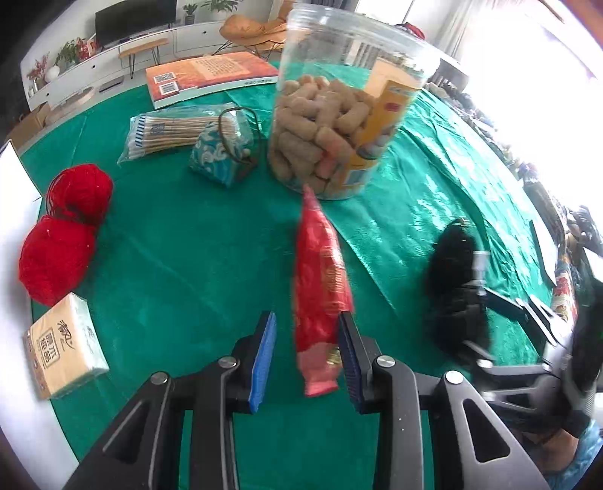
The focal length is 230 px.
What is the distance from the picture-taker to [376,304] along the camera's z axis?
173 mm

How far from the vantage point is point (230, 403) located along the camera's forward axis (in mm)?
64

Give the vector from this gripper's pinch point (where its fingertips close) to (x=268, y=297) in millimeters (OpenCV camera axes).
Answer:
(-24, -8, 27)

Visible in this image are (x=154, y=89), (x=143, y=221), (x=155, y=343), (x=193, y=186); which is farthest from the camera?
(x=154, y=89)

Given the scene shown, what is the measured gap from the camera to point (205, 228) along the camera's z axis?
0.169 metres

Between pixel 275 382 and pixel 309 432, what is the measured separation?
4.3cm

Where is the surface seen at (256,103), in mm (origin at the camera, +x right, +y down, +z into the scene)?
(-67, -218, 267)

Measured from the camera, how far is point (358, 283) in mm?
177

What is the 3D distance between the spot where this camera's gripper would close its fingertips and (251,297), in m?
0.044

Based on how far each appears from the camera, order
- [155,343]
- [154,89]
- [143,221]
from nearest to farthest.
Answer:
[155,343] < [143,221] < [154,89]

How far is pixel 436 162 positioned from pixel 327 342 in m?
0.328

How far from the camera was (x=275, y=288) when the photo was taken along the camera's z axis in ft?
0.529

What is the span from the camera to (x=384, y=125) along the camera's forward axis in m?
0.139

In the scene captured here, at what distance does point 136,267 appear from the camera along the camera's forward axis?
142mm

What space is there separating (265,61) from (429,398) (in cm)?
49.3

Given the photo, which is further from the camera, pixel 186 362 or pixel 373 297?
pixel 373 297

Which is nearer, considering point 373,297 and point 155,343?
point 155,343

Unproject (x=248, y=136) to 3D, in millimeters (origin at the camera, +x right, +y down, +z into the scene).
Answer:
(-56, -122, 203)

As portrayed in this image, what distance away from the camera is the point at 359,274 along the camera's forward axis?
0.181m

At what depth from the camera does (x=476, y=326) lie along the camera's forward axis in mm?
132

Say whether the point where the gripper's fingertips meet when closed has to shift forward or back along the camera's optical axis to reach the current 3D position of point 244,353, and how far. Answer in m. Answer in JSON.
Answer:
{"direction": "back", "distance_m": 0.045}

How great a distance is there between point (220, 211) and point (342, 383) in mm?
160

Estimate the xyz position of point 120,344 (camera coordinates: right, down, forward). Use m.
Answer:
(-0.127, 0.059, 0.115)

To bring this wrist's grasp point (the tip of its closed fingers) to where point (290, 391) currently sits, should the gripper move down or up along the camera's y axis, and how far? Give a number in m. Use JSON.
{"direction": "down", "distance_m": 0.050}

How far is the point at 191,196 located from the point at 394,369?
0.192 metres

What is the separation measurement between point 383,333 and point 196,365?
0.442 feet
